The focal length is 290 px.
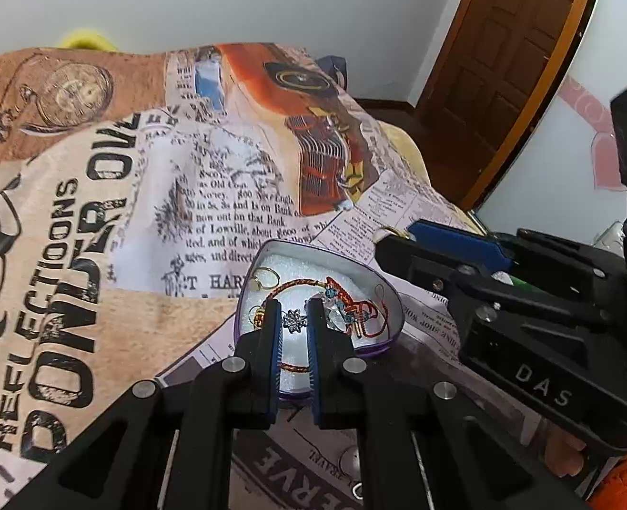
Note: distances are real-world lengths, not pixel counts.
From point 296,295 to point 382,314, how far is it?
53 millimetres

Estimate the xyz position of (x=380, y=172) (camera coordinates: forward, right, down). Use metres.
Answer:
(0.311, 0.076, -0.090)

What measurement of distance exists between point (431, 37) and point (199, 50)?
1.729m

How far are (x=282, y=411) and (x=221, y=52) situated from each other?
666mm

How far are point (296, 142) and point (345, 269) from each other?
0.177m

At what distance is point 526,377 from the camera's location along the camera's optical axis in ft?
0.181

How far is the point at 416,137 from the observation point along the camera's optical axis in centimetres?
175.0

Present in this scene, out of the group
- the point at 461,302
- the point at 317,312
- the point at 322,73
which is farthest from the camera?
the point at 322,73

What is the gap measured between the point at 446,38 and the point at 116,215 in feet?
6.927

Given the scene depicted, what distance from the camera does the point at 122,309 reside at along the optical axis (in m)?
0.142

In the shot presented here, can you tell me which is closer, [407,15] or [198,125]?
[198,125]

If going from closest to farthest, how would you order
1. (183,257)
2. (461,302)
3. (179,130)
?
1. (461,302)
2. (183,257)
3. (179,130)

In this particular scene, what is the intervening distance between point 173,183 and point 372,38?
66.23 inches

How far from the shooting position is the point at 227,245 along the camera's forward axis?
0.200 m

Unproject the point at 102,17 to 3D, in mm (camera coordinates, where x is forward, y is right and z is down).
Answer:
(593, -779, -874)

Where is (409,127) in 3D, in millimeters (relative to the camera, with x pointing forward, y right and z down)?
(1808, 671, -868)

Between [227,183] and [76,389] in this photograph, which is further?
[227,183]

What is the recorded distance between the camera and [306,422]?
0.146 meters

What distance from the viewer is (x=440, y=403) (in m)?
0.064

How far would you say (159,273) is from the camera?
16.4 cm

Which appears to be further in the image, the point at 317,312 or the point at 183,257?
the point at 183,257

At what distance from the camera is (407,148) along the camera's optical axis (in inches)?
18.02

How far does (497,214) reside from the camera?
1.058 metres
